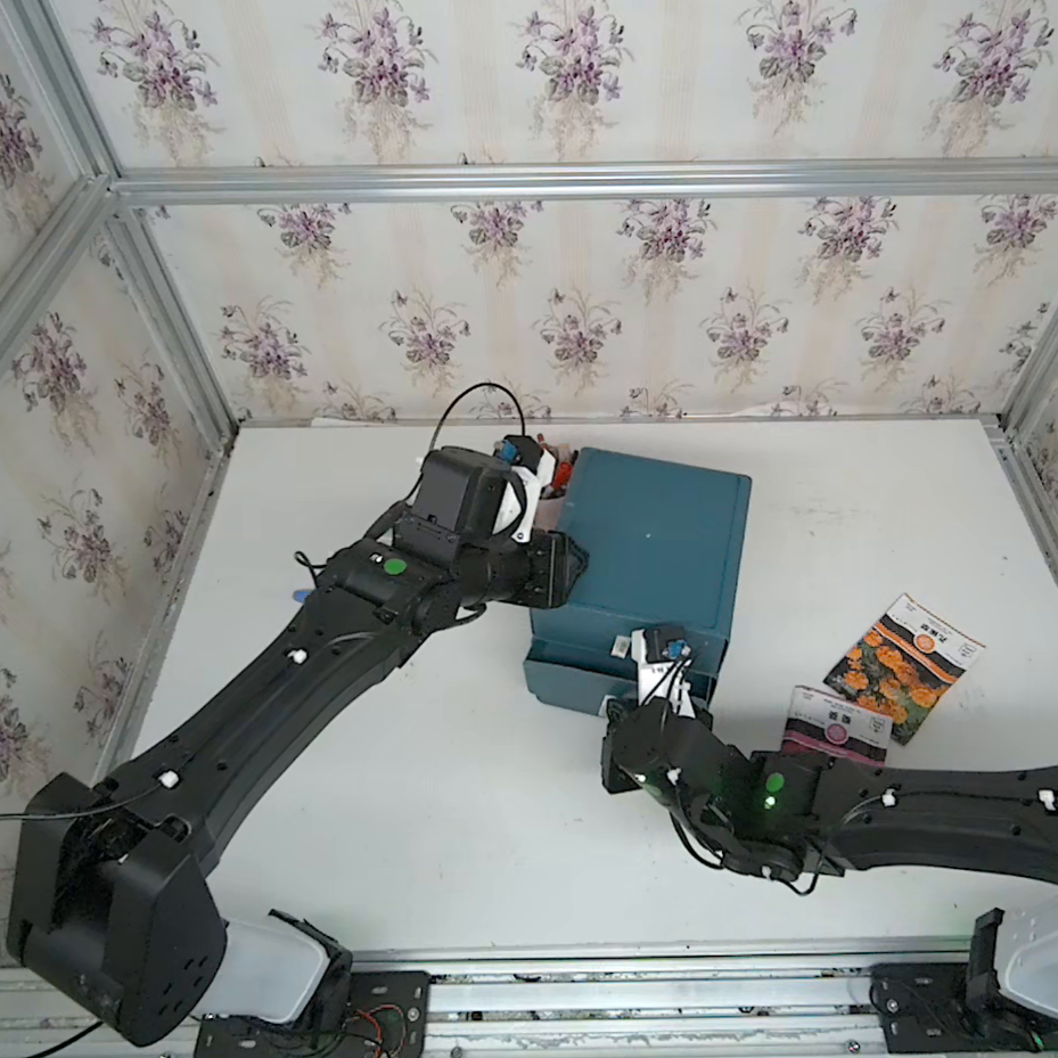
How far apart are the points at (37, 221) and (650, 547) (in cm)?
71.3
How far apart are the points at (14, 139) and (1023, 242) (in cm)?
114.5
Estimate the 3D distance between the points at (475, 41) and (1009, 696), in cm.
93.2
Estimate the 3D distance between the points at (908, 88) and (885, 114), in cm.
3.4
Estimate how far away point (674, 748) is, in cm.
59.4
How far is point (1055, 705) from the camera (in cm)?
95.0
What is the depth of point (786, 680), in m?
0.963
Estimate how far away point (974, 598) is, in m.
1.049
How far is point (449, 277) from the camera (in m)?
1.079
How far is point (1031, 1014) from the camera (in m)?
0.628
